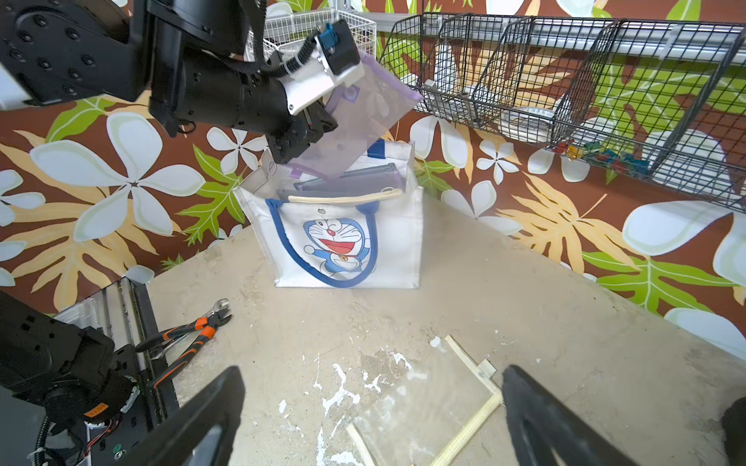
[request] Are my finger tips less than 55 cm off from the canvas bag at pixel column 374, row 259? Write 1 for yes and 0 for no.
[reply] 1
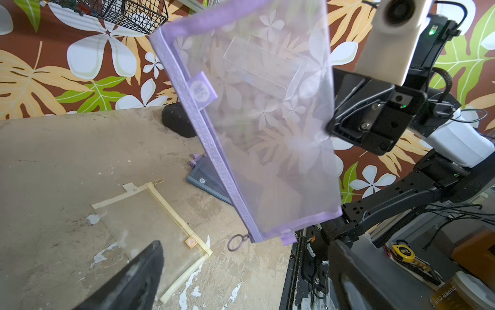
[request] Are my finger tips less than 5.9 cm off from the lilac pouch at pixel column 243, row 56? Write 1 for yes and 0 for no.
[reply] 0
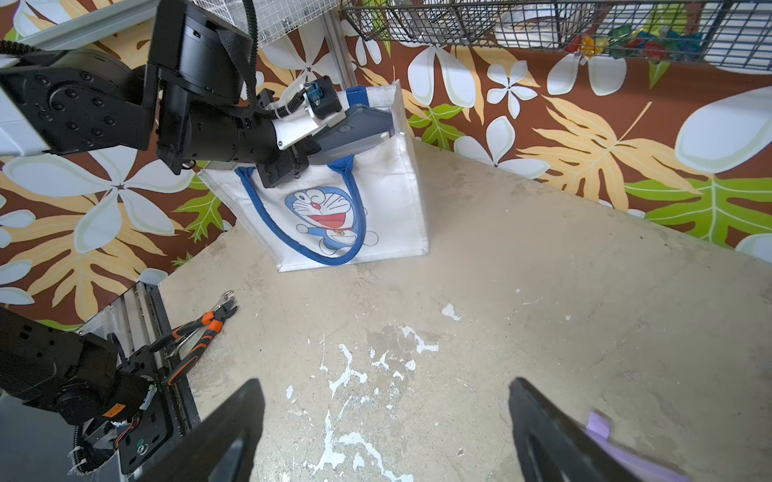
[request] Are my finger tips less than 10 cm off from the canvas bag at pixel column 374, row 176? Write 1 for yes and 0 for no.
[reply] 0
